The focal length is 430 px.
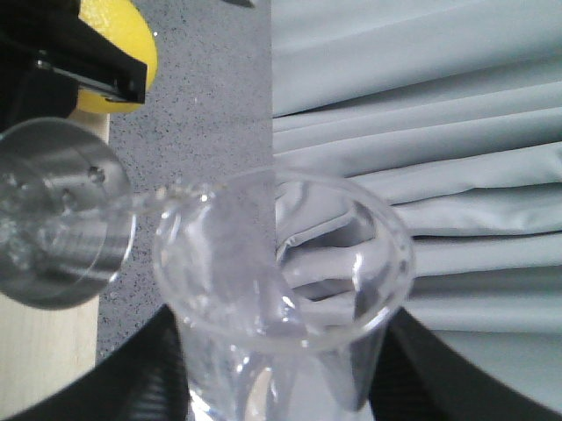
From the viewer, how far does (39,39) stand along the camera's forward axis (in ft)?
0.458

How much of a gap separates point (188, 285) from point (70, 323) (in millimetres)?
183

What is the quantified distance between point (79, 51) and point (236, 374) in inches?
5.24

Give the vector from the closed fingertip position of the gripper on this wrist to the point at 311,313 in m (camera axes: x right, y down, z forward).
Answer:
(0.006, -0.004, -0.011)

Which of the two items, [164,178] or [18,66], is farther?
[164,178]

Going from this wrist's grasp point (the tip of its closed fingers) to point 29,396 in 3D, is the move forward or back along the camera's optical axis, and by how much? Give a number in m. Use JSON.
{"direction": "forward", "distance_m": 0.106}

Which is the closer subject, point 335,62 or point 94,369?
point 94,369

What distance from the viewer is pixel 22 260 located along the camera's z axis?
111 mm

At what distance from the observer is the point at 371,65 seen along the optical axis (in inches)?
22.43

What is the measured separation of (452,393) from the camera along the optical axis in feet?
0.219

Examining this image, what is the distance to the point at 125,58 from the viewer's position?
0.593 ft

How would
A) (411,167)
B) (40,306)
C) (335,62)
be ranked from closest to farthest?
(40,306), (411,167), (335,62)

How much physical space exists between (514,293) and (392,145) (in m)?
0.215

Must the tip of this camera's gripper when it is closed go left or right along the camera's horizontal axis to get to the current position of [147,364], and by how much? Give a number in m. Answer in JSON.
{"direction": "left", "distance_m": 0.025}

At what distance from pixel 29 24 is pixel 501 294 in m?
0.496

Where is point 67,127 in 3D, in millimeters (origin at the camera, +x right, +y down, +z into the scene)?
(-54, -18, 107)

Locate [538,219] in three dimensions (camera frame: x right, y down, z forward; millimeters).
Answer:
(270, 20, 460)

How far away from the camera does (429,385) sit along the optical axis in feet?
0.227

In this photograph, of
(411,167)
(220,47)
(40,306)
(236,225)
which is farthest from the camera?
(411,167)

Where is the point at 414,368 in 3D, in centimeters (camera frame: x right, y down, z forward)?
(2.2, 2.9, 7.4)

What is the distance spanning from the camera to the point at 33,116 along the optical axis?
0.132m

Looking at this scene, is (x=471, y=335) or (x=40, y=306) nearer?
(x=40, y=306)

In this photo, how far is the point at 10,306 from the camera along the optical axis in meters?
0.218

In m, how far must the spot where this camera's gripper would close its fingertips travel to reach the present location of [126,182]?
0.059

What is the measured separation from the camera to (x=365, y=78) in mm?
571

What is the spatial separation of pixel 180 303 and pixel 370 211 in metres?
0.376

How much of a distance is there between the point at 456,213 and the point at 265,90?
0.297m
